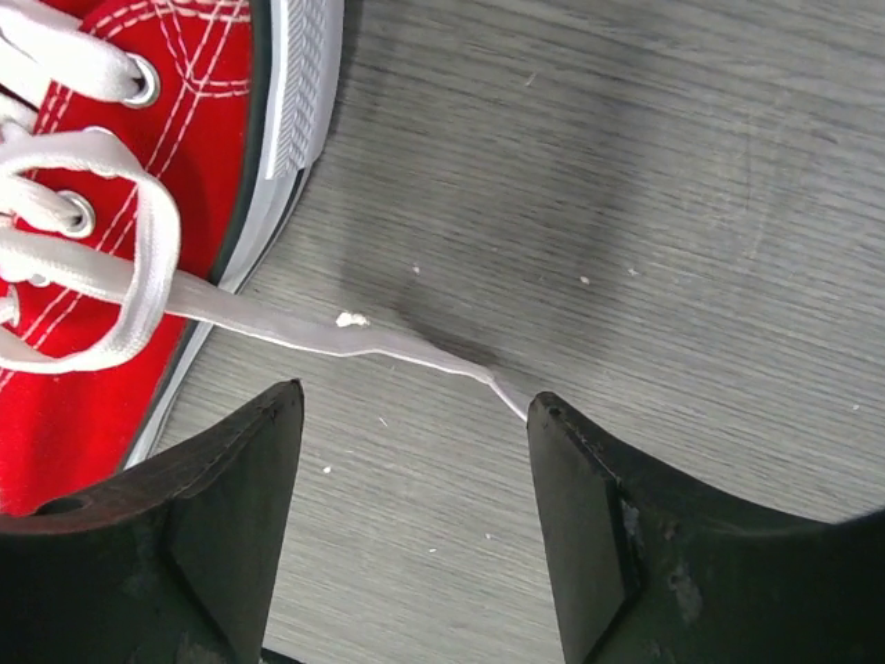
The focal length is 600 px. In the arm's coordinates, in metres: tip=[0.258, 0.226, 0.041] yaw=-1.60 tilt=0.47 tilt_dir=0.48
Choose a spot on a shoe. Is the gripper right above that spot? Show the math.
Shoe: pixel (100, 130)
Spot straight below the gripper: (438, 345)
Gap right in the picture ≈ -0.058 m
Gap up in the picture ≈ 0.065 m
Picture right, in the arm's axes = (cos(yaw), sin(yaw)) = (cos(-1.60), sin(-1.60)) = (-0.029, -1.000)
Picture up, in the arm's axes = (-sin(yaw), cos(yaw)) = (1.000, -0.029)
Move = gap right × picture right + gap up × picture up = -0.058 × (-0.029, -1.000) + 0.065 × (1.000, -0.029) = (0.067, 0.056) m
Target = tip + move = (0.258, 0.226) + (0.067, 0.056) = (0.325, 0.282) m
Distance to move = √(0.067² + 0.056²) = 0.087 m
Lined up (within 0.02 m)? 0.087 ≥ 0.02, so no
